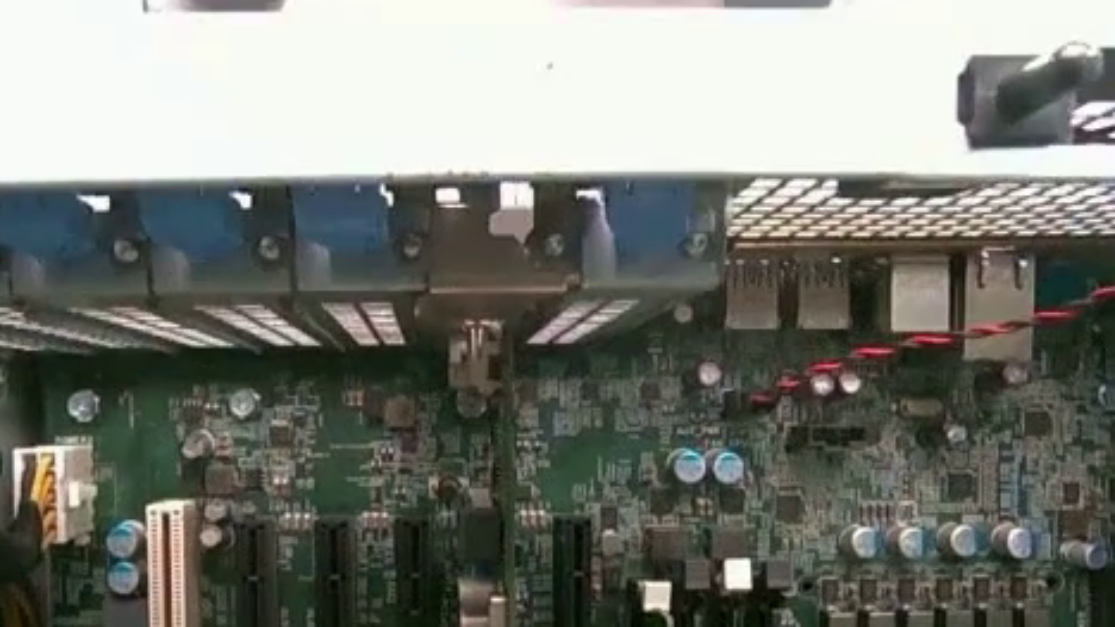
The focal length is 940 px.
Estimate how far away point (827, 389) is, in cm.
23.3
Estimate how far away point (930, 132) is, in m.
0.09
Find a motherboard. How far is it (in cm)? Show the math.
Position in the image: (808, 599)
Edges: (50, 572), (1089, 609)
Apparent span = sqrt((1089 - 50)**2 + (609 - 572)**2) = 1040 px
True span ~ 27.5 cm
Distance = focal length * true span / apparent span = 940 * 27.5 / 1040 = 24.9 cm
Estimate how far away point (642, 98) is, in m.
0.09
